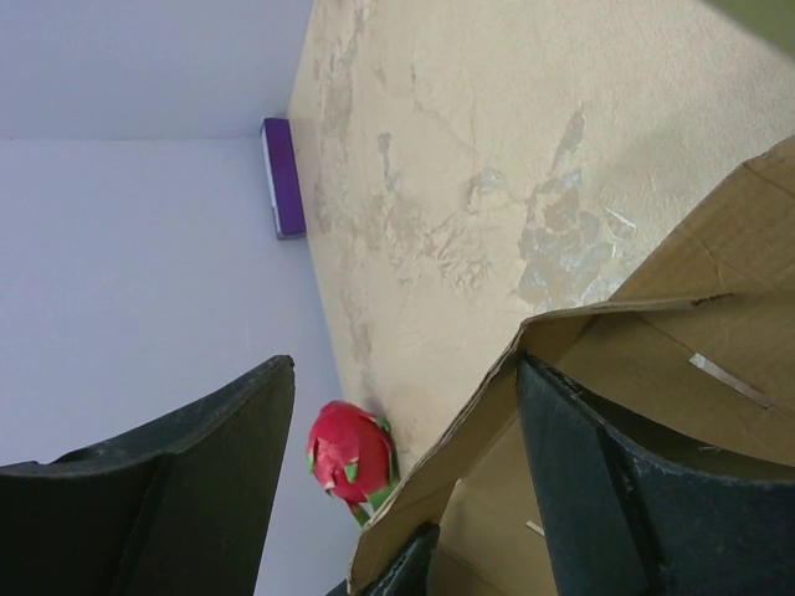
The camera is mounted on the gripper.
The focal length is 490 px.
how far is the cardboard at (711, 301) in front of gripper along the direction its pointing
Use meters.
0.021 meters ahead.

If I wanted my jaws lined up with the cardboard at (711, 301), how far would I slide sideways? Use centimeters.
It's 10.1 centimeters to the right.

